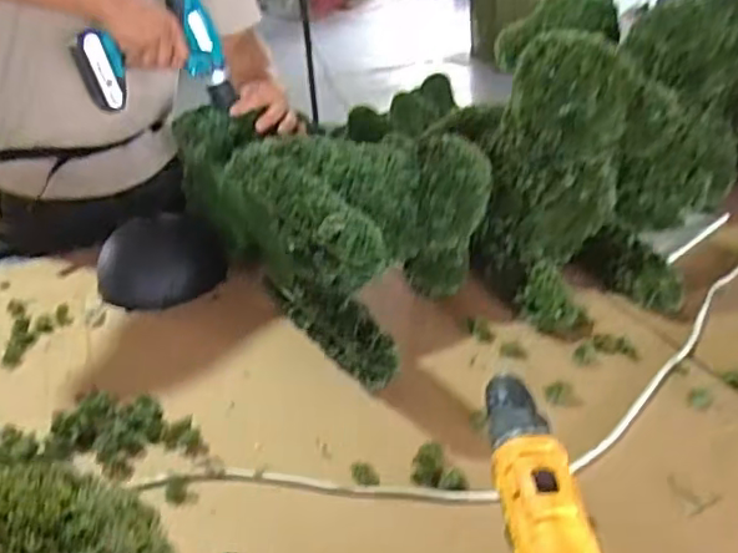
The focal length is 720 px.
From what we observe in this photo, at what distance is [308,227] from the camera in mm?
843

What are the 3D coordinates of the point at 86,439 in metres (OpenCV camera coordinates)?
(-0.337, 0.194, 0.835)

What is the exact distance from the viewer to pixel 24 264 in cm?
127.6

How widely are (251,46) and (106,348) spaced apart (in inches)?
26.59

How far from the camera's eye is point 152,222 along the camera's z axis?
1.14 metres

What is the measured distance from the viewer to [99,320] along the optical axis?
1105 millimetres

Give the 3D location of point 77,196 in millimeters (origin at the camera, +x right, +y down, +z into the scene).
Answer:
(-544, -150, 1322)

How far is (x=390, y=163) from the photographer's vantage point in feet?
3.33

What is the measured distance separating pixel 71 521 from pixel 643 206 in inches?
45.85

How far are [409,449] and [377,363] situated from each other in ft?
0.43

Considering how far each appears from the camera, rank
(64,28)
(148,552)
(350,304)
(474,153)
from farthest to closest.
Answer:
(64,28), (474,153), (350,304), (148,552)

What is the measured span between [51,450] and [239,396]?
9.10 inches

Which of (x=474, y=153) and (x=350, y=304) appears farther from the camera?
(x=474, y=153)

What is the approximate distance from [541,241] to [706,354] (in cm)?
28.8

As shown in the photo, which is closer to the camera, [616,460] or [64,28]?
[616,460]

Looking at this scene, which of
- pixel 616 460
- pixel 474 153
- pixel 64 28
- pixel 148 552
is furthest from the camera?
pixel 64 28

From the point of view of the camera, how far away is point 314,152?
974 mm

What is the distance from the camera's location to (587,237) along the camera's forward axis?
1.15 meters

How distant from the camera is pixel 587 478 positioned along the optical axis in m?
0.76

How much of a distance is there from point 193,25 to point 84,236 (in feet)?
1.62

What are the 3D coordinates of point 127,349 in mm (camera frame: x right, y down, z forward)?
(-360, 109, 1051)

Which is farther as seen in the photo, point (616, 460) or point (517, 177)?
point (517, 177)

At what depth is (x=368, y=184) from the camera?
0.98m
